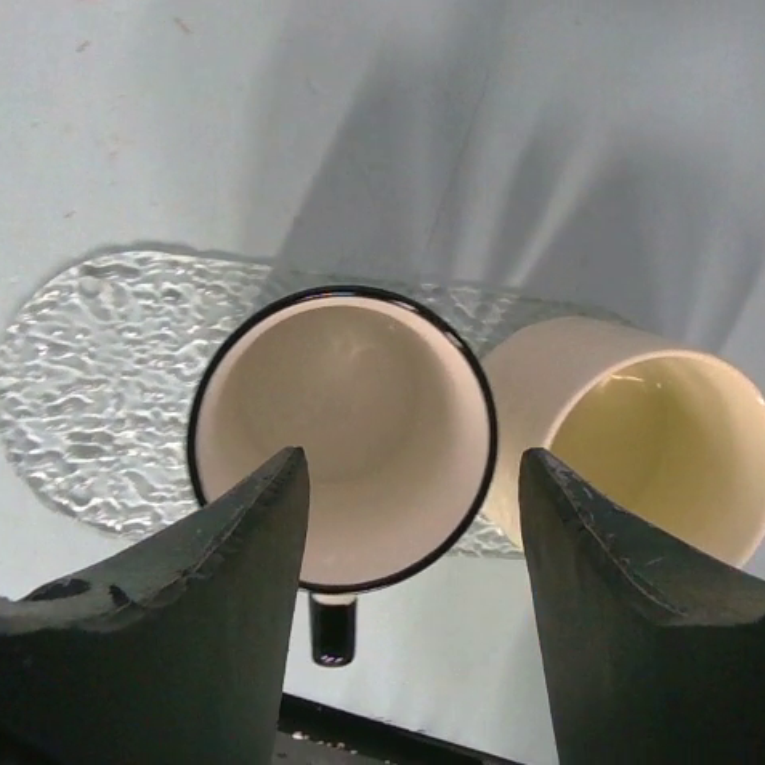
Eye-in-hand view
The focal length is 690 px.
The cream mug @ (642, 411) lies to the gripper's right.
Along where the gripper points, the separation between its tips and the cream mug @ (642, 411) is 10.2 centimeters.
